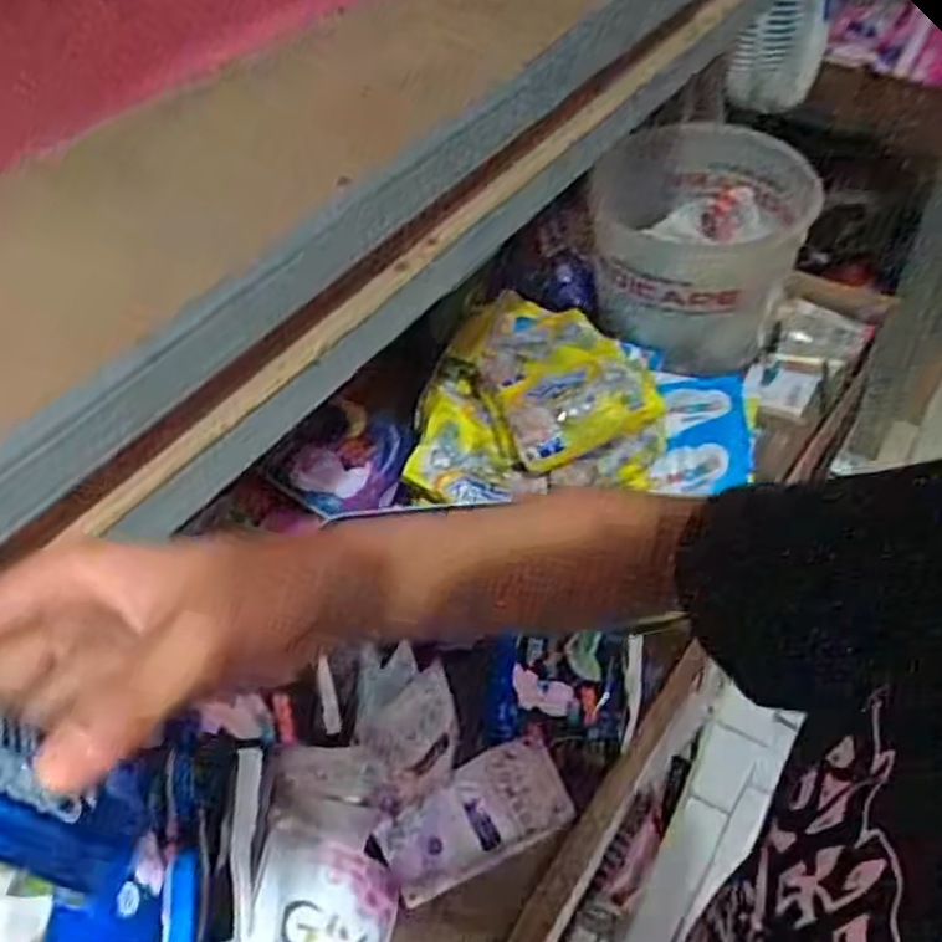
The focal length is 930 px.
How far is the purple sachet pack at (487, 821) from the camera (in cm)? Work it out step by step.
Edges: (387, 866), (557, 771)
Actual span ≈ 15.5 cm
Apparent span = √((557 - 387)² + (866 - 771)²) = 195 px
Depth = focal length · actual span / apparent span = 930 · 15.5 / 195 = 73.9 cm
